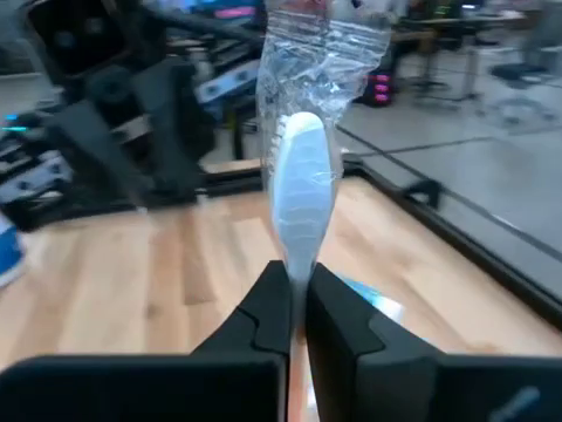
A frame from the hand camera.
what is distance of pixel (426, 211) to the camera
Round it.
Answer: around 59 cm
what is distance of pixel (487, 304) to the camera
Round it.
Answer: around 42 cm
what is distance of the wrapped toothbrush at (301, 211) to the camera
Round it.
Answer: around 9 cm
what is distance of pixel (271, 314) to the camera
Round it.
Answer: around 7 cm
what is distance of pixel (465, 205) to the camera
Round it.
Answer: around 253 cm
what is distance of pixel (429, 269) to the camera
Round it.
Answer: around 48 cm
